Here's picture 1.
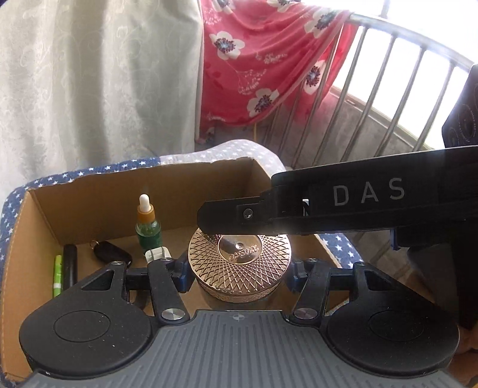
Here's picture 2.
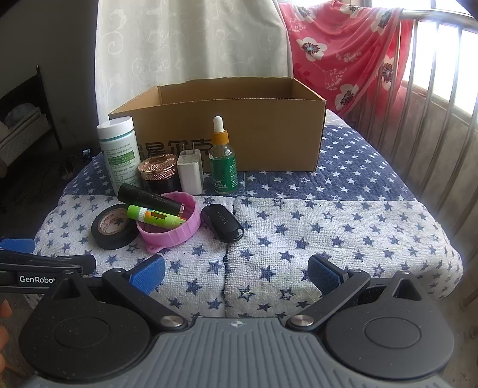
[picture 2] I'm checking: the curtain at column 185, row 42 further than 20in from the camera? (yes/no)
Yes
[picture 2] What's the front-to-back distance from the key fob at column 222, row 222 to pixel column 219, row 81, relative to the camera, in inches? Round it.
8
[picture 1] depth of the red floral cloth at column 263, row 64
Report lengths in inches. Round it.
42
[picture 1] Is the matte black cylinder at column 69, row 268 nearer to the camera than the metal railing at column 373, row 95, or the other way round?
matte black cylinder
